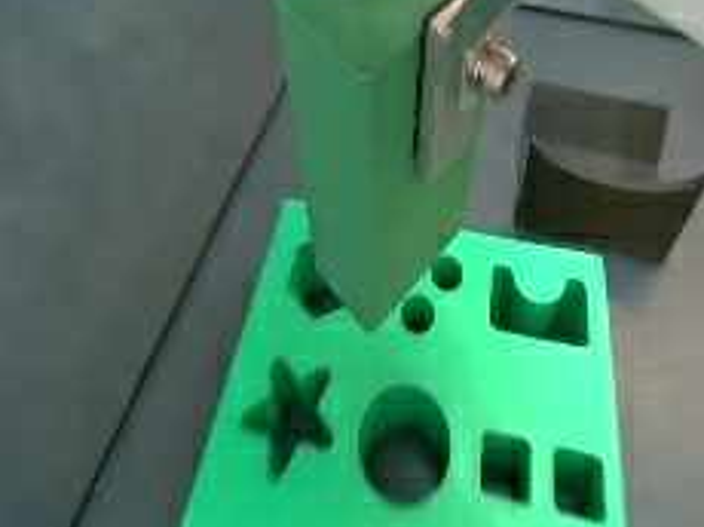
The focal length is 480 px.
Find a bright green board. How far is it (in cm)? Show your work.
Pixel: (503, 363)
Edges: (224, 401), (613, 401)
Size in the image = 613 − 224 = 389 px
Actual size ≈ 23.0 cm
Distance from the camera = focal length × actual size ÷ size in the image = 480 × 23.0 ÷ 389 = 28.4 cm
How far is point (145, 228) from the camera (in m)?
0.362
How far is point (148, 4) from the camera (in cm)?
36.5
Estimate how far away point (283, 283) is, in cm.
32.6
